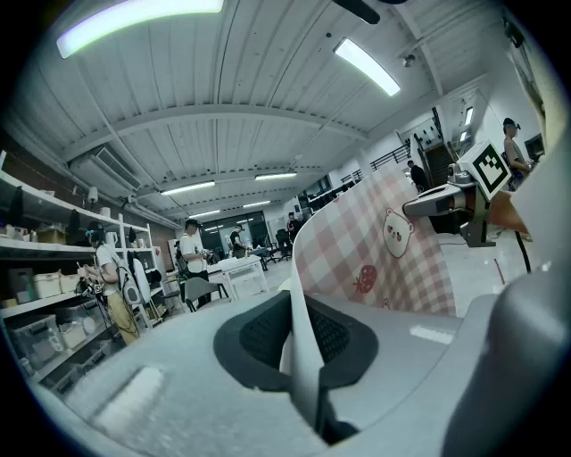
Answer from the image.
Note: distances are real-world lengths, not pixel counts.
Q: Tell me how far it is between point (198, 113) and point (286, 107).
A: 1.27m
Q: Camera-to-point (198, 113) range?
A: 1.16m
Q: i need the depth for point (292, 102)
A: 1.60m
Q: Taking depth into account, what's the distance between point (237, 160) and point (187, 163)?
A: 1.05m
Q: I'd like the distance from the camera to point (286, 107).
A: 1.69m
